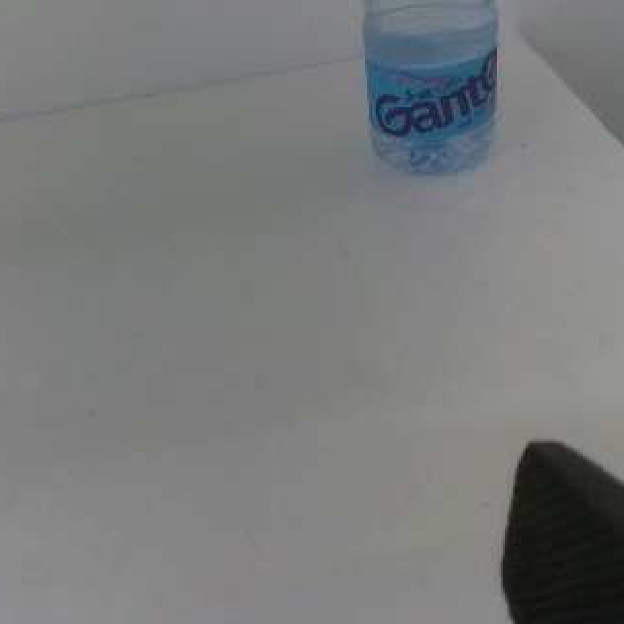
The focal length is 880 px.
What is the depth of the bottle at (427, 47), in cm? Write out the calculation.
True size: about 6.3 cm
Opposite edges: (365, 47), (496, 47)
Size in the image = 496 - 365 = 131 px
Depth = focal length * true size / size in the image = 880 * 6.3 / 131 = 42.3 cm
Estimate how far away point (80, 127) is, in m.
0.593
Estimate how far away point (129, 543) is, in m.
0.298
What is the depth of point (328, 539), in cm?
28.6
